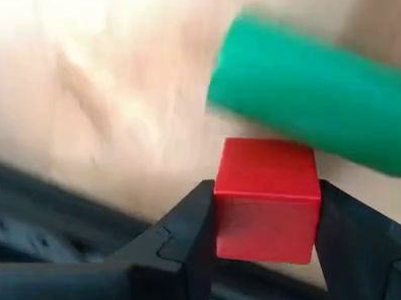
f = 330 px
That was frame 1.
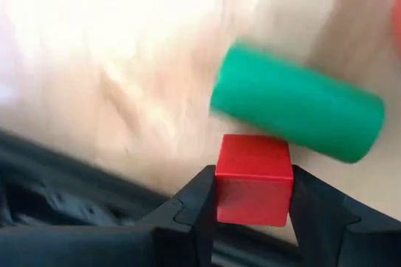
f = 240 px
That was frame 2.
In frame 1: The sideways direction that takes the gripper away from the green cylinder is left.
